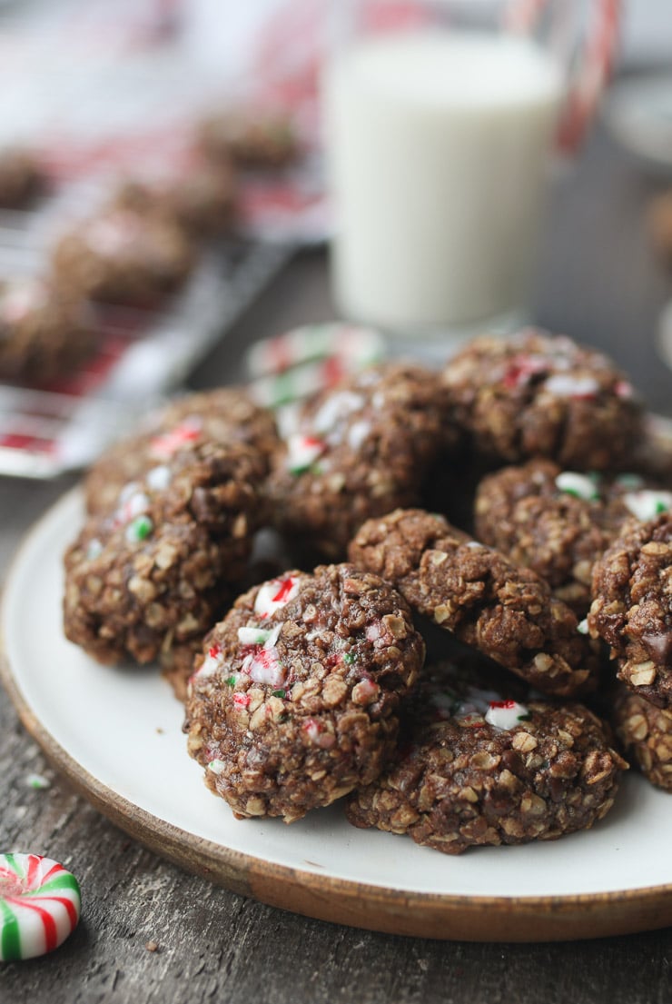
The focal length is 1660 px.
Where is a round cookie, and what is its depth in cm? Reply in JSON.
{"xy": [490, 767], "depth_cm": 34.0}
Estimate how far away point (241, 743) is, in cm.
34.0
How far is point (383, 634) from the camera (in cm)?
34.0
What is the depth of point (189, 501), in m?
0.38
